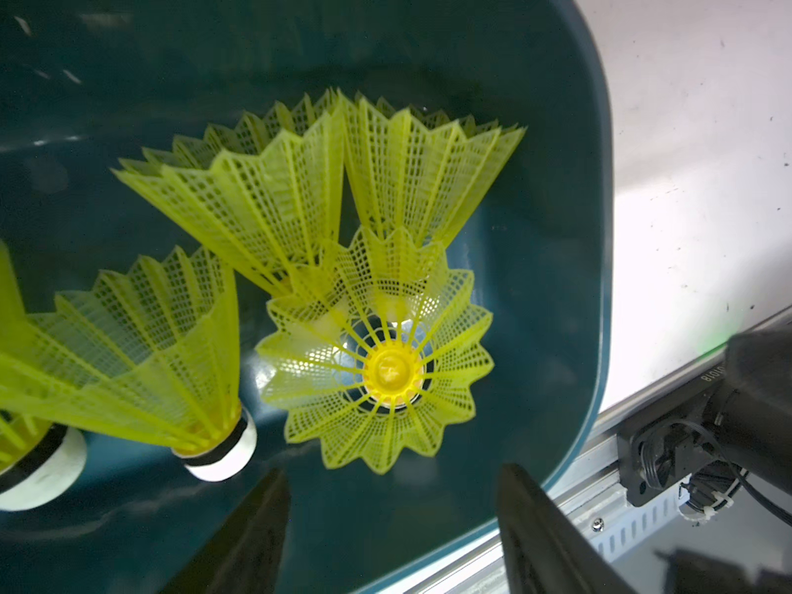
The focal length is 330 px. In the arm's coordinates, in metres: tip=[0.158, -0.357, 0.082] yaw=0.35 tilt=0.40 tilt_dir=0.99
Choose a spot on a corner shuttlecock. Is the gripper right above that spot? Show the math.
Corner shuttlecock: pixel (378, 357)
Where the gripper would land: (366, 406)
Gap right in the image ≈ 0.007 m
Gap up in the image ≈ 0.018 m
Image right, in the arm's axes = (cos(yaw), sin(yaw)) = (cos(0.35), sin(0.35)) = (0.939, 0.343)
Image up, in the arm's axes = (-sin(yaw), cos(yaw)) = (-0.343, 0.939)
Move = gap right × image right + gap up × image up = 0.007 × (0.939, 0.343) + 0.018 × (-0.343, 0.939) = (0.000, 0.019) m
Goal = tip + move = (0.158, -0.357) + (0.000, 0.019) = (0.158, -0.338) m
Length of the move = √(0.000² + 0.019²) = 0.019 m
Lined up (within 0.02 m)? 0.019 < 0.02, so yes
